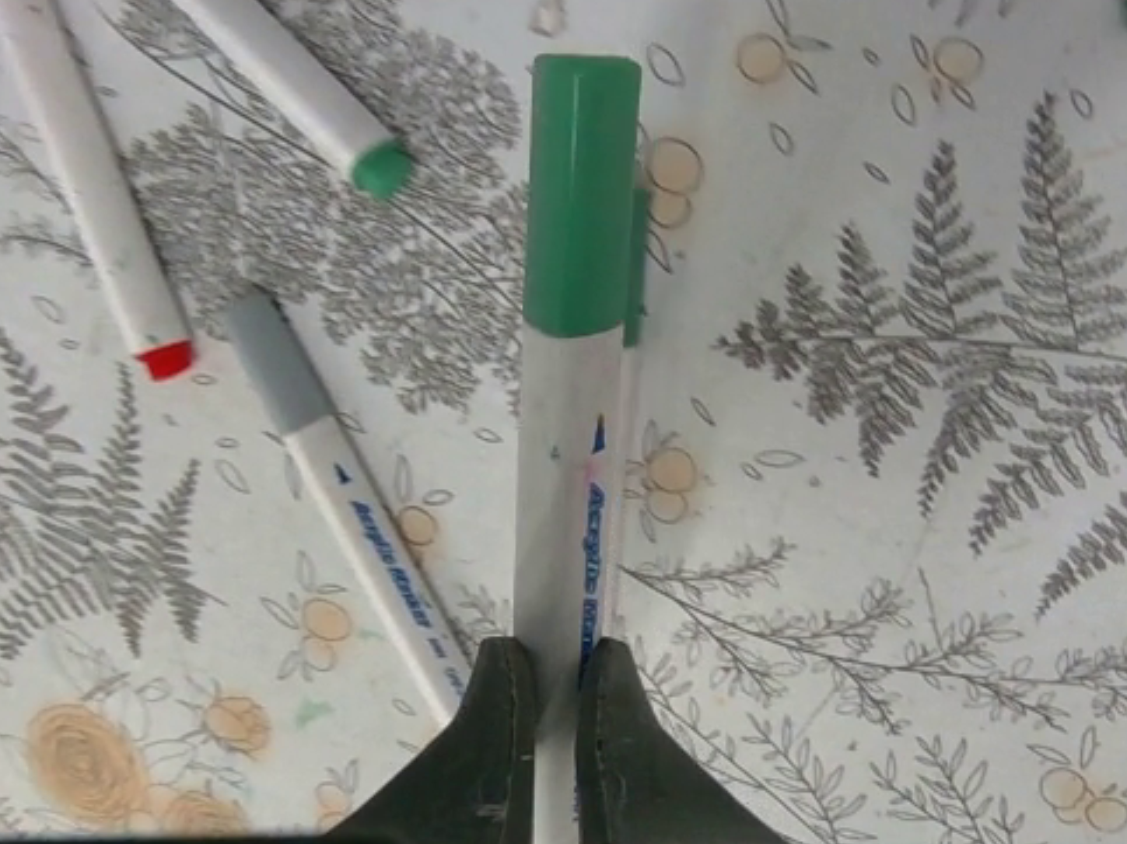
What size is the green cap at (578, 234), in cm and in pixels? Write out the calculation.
Physical size ≈ 3.0 cm
Edges: (573, 337), (588, 56)
Size in the image = √((588 − 573)² + (337 − 56)²) = 281 px
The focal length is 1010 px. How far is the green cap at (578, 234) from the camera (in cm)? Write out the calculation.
Distance = focal length × physical size / size in the image = 1010 × 3.0 / 281 = 10.8 cm
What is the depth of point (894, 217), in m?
0.185
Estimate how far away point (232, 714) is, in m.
0.265
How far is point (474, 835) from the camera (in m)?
0.078
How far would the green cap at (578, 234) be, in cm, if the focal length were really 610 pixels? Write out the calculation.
Distance = focal length × physical size / size in the image = 610 × 3.0 / 281 = 6.5 cm
